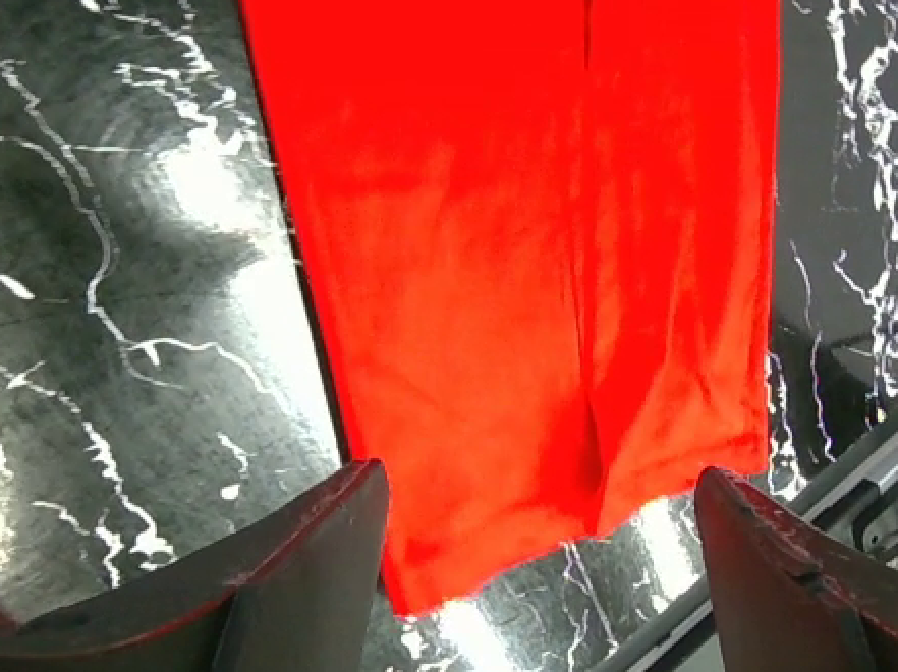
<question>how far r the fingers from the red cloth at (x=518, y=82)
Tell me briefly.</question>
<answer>The red cloth sits 7.8 inches from the gripper's fingertips.</answer>
